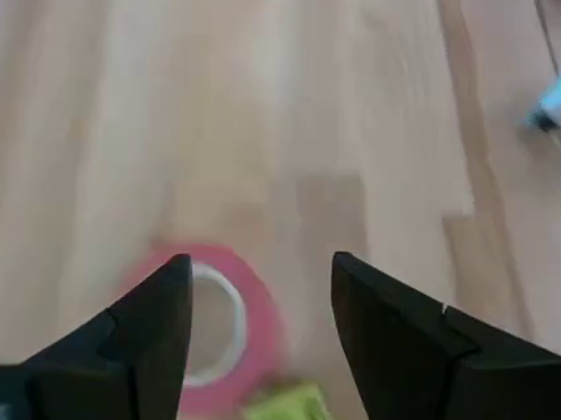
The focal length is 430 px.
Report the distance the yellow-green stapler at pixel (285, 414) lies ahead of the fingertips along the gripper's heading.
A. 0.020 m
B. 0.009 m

A

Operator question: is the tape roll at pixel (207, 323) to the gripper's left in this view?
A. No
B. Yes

B

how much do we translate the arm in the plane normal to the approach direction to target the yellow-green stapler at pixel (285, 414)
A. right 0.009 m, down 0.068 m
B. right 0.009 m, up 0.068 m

A

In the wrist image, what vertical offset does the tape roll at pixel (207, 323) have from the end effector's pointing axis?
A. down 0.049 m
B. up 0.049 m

A

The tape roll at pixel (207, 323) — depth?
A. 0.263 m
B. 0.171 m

B

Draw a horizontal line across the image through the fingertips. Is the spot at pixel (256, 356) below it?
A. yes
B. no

A

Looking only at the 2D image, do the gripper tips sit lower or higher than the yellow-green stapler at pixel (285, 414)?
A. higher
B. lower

A

